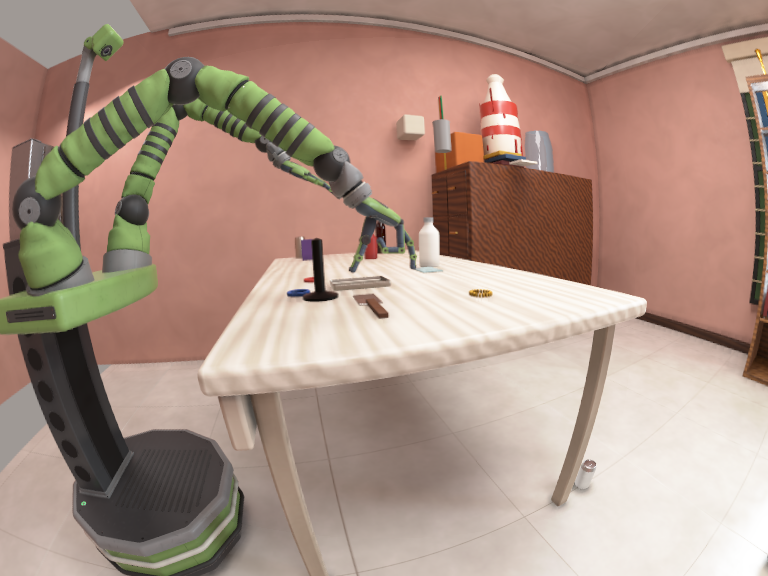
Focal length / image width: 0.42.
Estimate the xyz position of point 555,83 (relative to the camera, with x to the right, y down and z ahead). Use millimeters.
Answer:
(1984, -2366, 2788)

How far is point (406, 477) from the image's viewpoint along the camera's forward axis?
113.6 cm

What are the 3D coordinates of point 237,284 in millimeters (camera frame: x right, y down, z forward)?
(-1146, -27, 2317)

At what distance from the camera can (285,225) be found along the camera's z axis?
7.695 ft

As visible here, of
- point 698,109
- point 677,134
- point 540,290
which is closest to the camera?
point 540,290

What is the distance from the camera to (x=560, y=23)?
6.333 feet

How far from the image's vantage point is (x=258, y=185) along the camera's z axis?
2.232m

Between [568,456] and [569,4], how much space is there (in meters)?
3.228

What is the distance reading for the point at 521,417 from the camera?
4.834 feet

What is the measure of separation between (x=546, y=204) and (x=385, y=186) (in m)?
1.307

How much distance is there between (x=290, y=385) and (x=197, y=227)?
2238 mm

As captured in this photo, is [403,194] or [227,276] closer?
[227,276]

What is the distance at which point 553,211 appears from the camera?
2.262 m

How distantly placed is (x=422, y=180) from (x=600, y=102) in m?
2.704

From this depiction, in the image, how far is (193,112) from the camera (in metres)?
0.819

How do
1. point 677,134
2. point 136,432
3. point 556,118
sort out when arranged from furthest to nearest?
point 556,118 → point 677,134 → point 136,432

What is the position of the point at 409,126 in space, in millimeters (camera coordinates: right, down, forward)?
(199, -1260, 2267)

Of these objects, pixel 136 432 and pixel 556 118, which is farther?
pixel 556 118

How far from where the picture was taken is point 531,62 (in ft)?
8.739

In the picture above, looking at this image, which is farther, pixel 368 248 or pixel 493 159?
pixel 493 159

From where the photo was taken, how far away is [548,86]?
276.8 cm

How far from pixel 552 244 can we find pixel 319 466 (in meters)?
2.266

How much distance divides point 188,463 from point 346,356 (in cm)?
85.9
